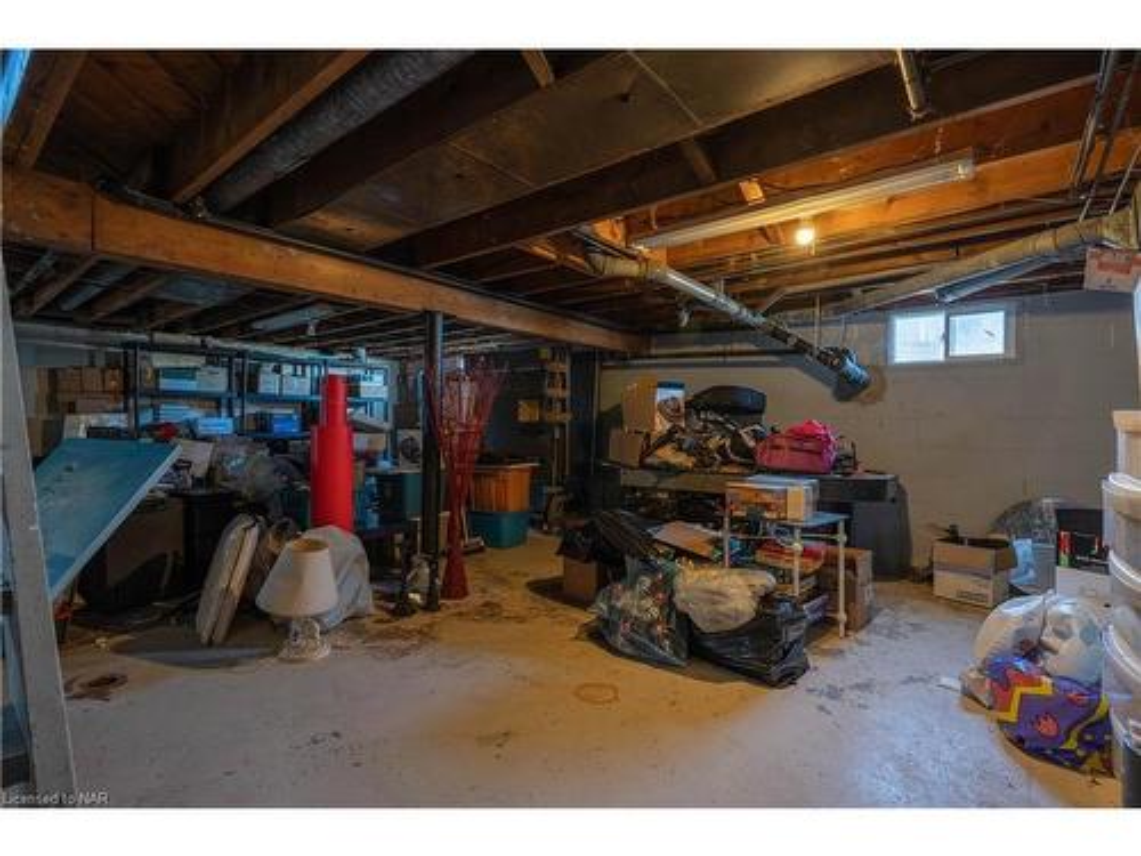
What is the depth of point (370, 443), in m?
5.021
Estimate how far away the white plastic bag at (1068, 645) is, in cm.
223.2
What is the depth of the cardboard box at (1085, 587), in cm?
289.5
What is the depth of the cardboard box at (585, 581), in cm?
367.0
